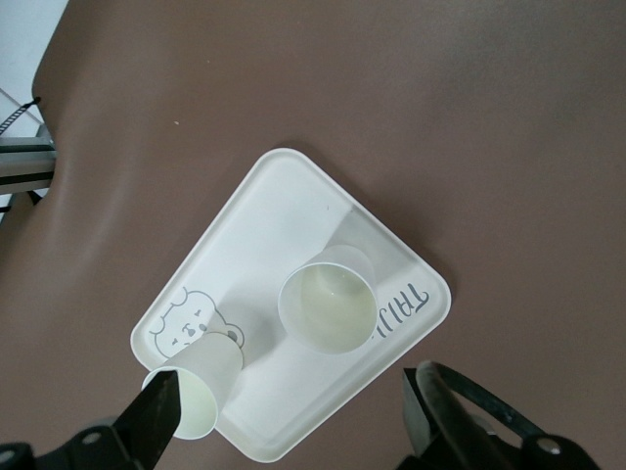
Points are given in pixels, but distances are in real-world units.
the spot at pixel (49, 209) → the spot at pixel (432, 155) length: 40.9 centimeters
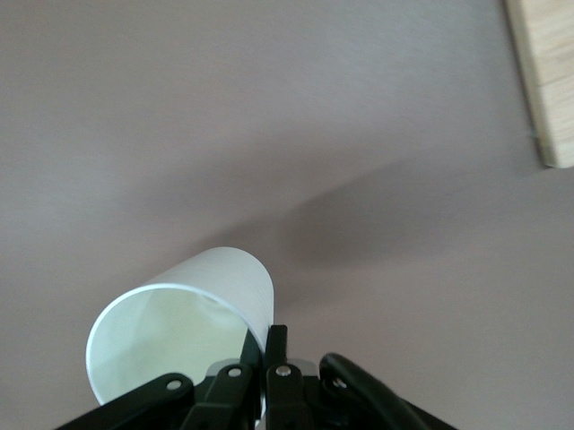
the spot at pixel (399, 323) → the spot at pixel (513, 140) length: 16.0 centimeters
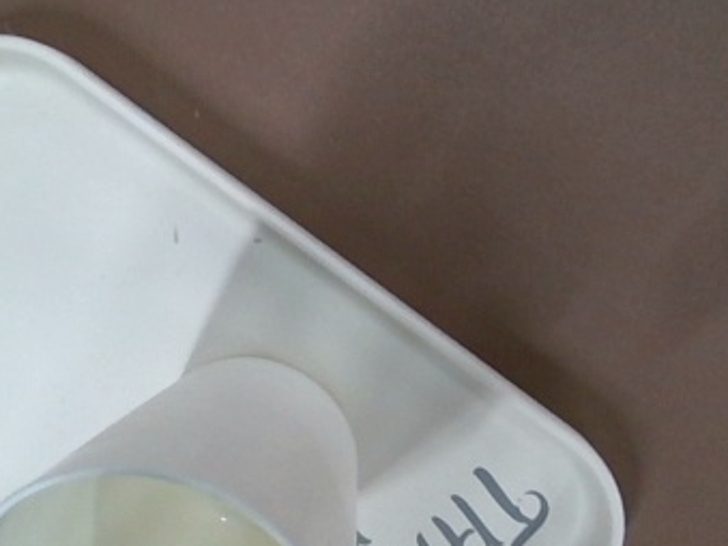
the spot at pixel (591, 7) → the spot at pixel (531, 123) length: 2.9 centimeters
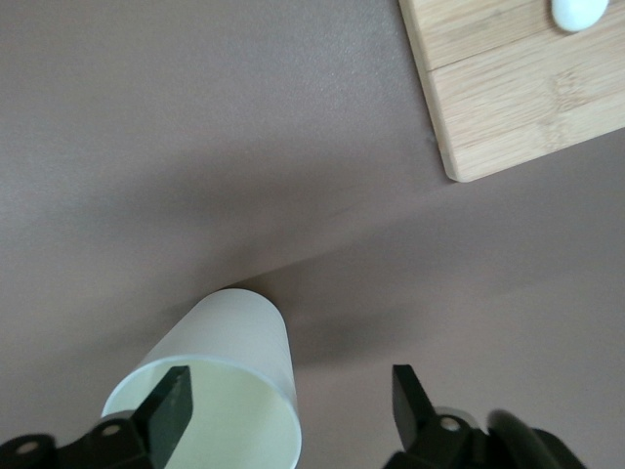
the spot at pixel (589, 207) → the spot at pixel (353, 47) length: 15.4 centimeters
